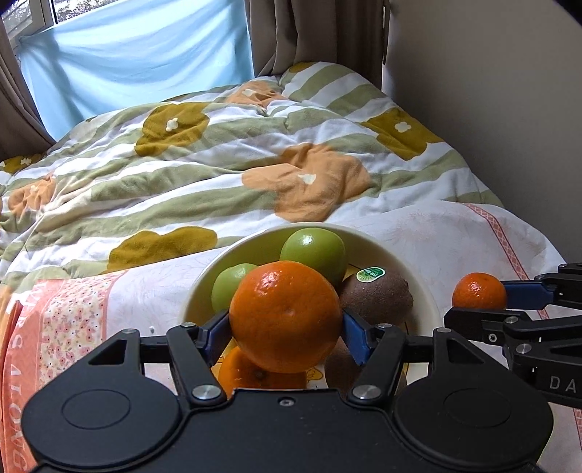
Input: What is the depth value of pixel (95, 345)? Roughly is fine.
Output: about 0.21 m
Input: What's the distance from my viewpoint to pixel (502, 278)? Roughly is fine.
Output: about 0.23 m
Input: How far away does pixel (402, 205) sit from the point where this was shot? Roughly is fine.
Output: about 0.54 m
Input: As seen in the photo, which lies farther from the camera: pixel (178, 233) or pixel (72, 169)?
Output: pixel (72, 169)
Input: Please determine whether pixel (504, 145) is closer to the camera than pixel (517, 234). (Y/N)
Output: N
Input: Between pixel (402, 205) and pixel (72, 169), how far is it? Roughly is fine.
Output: about 0.99 m
